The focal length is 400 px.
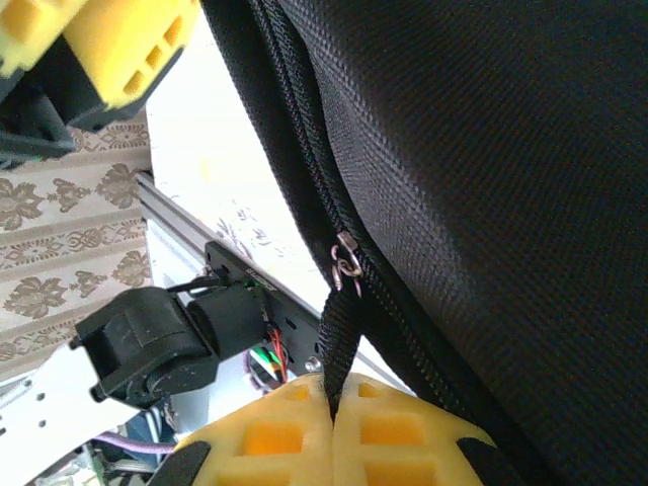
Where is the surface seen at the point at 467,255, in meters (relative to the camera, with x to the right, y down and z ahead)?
(0.026, 0.002, 0.074)

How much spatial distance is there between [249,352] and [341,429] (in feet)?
1.323

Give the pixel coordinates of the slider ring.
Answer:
[347,258]

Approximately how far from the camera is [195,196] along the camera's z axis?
0.448 m

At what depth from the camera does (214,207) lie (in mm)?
420

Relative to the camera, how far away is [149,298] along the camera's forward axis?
0.312 metres

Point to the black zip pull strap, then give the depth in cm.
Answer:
(339, 324), 9.0 cm

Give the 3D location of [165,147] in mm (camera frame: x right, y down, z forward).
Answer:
(-194, -114, 472)

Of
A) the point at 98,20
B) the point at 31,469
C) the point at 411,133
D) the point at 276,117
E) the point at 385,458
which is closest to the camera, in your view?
the point at 385,458

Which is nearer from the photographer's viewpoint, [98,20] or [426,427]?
[426,427]

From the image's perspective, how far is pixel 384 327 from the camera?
0.092 metres

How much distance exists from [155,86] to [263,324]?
10.13 inches

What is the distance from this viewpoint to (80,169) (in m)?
0.520

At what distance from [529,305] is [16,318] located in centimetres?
66.6

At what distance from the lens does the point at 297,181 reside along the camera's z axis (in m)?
0.103

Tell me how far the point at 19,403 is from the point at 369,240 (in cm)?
30.8

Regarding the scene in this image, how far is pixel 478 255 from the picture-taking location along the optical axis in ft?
0.243

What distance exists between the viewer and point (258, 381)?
443 mm

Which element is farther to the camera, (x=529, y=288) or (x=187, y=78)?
(x=187, y=78)
